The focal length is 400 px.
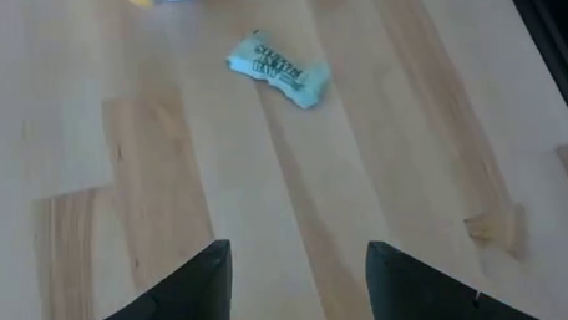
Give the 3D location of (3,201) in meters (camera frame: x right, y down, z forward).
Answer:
(-0.142, 0.021, 0.195)

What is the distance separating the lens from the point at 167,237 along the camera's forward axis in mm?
200

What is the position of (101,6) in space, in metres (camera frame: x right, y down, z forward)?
(-0.109, -0.091, 0.241)

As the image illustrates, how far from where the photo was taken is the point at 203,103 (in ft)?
0.749

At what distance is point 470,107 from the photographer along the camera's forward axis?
0.251 meters

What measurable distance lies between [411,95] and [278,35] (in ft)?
0.289

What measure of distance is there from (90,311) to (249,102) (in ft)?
0.449

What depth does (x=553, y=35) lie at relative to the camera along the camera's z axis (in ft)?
0.909

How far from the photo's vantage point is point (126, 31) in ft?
0.779

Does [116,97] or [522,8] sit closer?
[116,97]

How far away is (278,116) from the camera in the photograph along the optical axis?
23.2 centimetres

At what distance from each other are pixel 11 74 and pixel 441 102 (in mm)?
248

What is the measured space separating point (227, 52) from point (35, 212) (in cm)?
13.6

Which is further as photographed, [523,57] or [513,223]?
[523,57]

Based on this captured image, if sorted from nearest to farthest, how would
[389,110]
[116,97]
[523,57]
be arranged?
[116,97] → [389,110] → [523,57]

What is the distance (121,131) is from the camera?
21.6cm

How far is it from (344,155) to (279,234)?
0.193 ft

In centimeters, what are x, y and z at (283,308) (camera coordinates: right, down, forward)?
(-0.1, 7.4, 19.7)

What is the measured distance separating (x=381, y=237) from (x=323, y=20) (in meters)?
0.138

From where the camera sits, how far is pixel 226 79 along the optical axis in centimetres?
23.5

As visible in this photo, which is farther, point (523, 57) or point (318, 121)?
point (523, 57)

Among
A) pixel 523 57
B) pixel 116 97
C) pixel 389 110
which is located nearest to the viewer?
pixel 116 97

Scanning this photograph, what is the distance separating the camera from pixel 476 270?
21.7 centimetres
